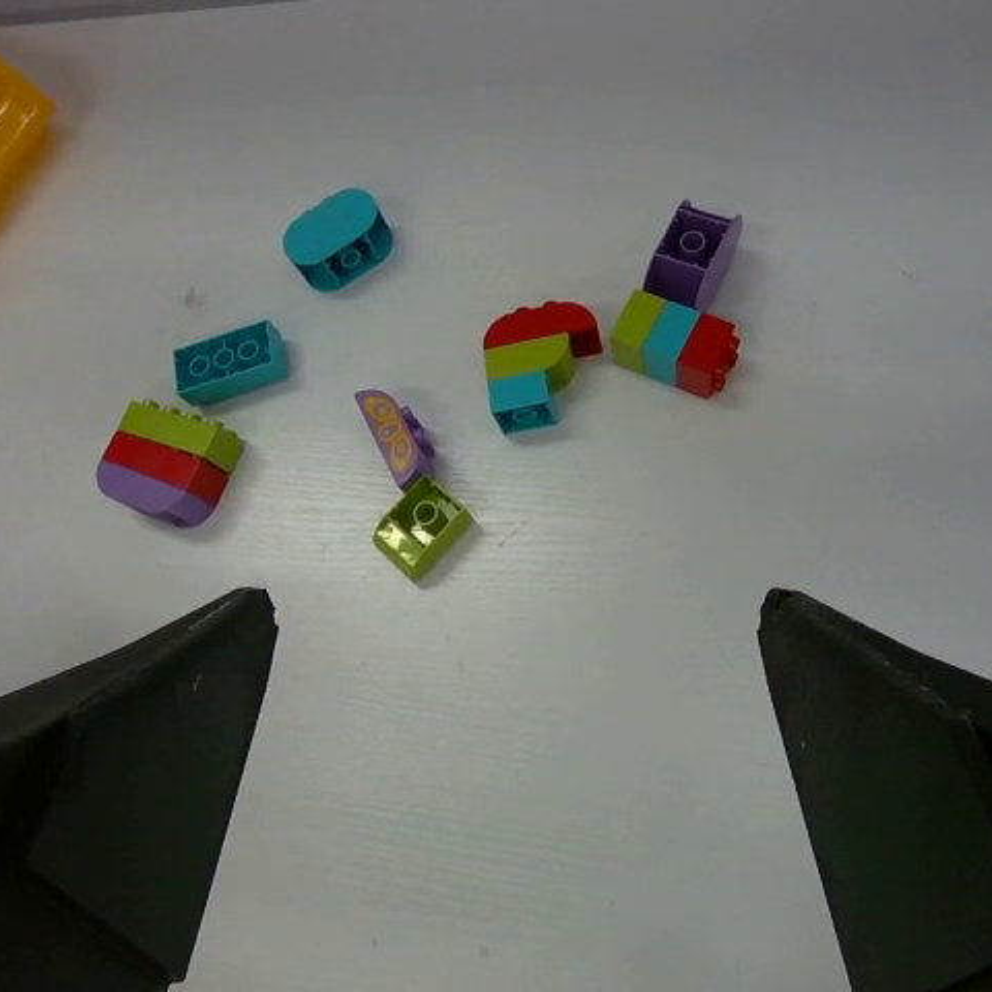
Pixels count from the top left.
Input: Viewing the camera frame correctly, on which side of the gripper is the rounded teal lego at (342, 238), right or left?
Output: left
Input: If a sheet slid horizontally across the camera's lens and covered the rounded teal lego at (342, 238) before the purple brick at (143, 494), which side did it come in from, right or left?
Output: right
Input: If this photo were flipped top to bottom, would the purple brick at (143, 494) appear to the left or right of the purple lego at (695, 253)?
Output: left
Input: Which way should the camera pan to bring the purple lego at (695, 253) to the middle of the frame: left or right?
Output: right
